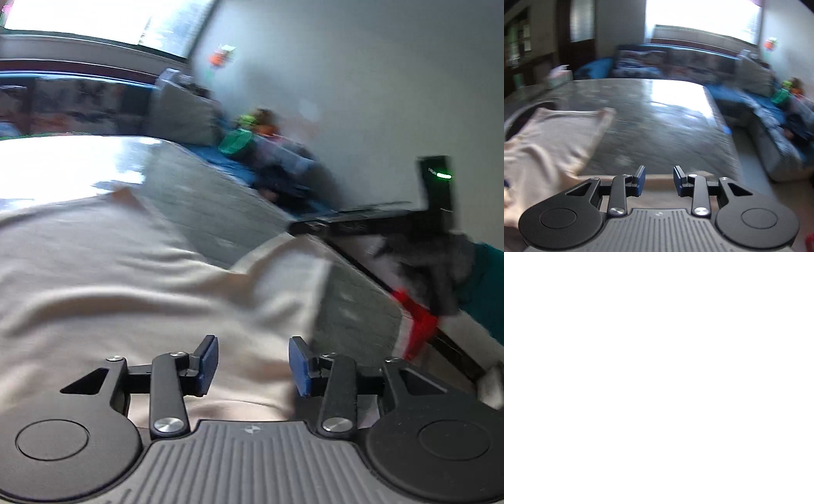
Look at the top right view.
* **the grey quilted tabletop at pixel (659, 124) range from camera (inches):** 12.7
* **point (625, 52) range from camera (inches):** 64.3
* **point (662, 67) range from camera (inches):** 66.6
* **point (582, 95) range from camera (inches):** 17.4
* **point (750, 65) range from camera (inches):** 59.3
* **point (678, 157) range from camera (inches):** 9.8
